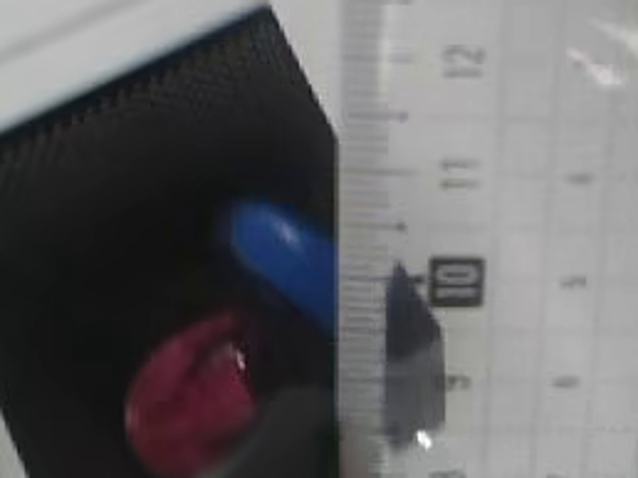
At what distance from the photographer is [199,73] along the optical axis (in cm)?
23.4

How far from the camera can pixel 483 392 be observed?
4.53 inches

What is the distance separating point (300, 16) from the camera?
0.348m

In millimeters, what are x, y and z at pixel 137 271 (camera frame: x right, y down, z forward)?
(-42, 7, 291)

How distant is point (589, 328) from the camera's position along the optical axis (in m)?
0.113

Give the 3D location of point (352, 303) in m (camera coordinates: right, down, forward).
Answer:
(0.003, 0.006, 0.113)

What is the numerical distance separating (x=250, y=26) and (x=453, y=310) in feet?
0.420

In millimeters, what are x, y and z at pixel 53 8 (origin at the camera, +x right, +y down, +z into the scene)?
(-75, -66, 356)

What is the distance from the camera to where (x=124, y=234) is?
10.66 inches

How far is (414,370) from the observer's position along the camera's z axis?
115 millimetres

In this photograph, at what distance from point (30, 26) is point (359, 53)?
0.263 metres

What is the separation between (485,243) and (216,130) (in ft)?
0.484

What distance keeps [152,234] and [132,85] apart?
0.179ft

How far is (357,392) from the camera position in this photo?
0.379ft

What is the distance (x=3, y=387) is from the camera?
227mm

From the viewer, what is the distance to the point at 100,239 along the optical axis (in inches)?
10.49

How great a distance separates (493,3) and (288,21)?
246mm
